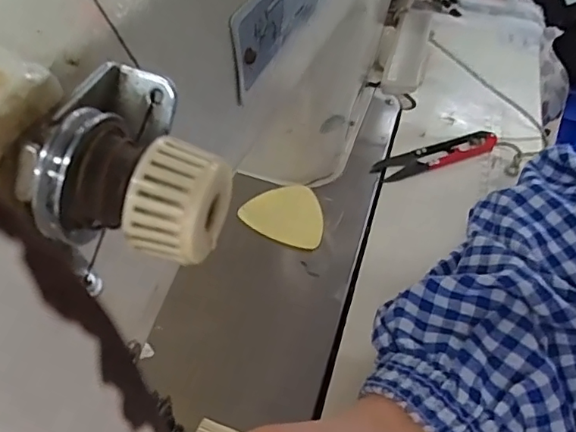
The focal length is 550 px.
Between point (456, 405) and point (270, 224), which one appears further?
point (270, 224)

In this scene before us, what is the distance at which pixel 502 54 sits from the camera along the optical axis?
538mm

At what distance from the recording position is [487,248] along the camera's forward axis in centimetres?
27.7

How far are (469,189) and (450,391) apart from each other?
0.20 metres

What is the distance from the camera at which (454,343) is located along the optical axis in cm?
24.8

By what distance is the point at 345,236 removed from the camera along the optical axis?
353 mm

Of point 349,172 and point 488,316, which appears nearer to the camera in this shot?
point 488,316

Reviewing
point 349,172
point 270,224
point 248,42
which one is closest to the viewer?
point 248,42

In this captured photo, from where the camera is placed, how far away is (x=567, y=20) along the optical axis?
2.052 ft

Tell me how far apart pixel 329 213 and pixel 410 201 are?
0.07 metres

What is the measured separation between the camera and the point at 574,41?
0.63m

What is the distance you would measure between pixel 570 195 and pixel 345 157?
0.15m

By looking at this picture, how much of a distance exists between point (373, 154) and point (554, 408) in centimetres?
22.4

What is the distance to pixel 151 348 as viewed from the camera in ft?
0.92

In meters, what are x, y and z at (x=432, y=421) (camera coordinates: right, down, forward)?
(0.058, 0.083, 0.222)

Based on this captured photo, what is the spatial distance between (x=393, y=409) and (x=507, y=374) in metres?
0.06

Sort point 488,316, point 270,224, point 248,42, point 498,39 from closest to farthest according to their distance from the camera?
1. point 248,42
2. point 488,316
3. point 270,224
4. point 498,39

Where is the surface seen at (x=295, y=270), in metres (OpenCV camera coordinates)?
(0.005, 0.033, 0.333)

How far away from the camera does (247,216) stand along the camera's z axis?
1.141ft

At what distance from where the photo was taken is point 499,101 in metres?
0.45

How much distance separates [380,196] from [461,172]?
2.77 inches

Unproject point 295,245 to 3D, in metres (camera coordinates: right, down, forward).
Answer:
(0.004, 0.018, 0.341)
